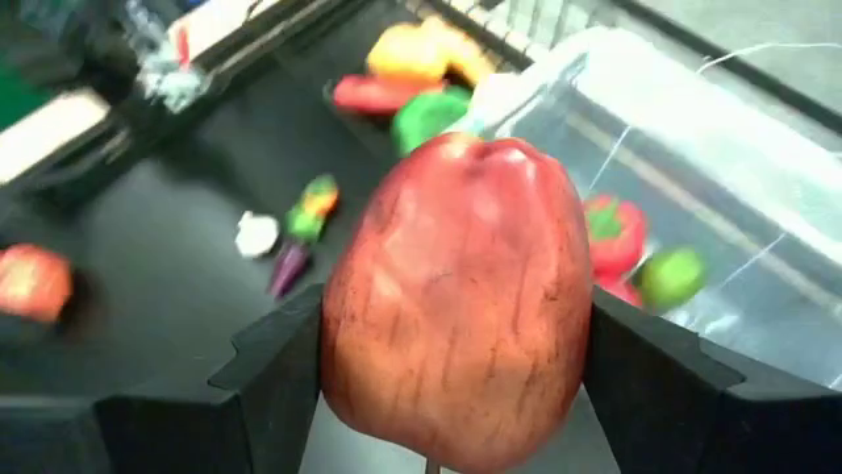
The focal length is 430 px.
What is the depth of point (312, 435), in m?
0.364
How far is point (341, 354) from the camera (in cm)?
8.9
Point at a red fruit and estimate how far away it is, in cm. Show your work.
Position in the image: (457, 315)
Opposite edges: (327, 291), (588, 314)
Apparent size = √((588 − 327)² + (314 − 291)²) = 262 px
Real size ≈ 5.5 cm
Depth = focal length × real size / apparent size = 430 × 5.5 / 262 = 9.0 cm
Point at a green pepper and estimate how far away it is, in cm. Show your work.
Position in the image: (674, 274)
Opposite edges: (639, 285), (705, 273)
Apparent size = √((705 − 639)² + (285 − 273)²) = 67 px
Real size ≈ 5.0 cm
Depth = focal length × real size / apparent size = 430 × 5.0 / 67 = 32.1 cm
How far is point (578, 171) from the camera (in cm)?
43.4
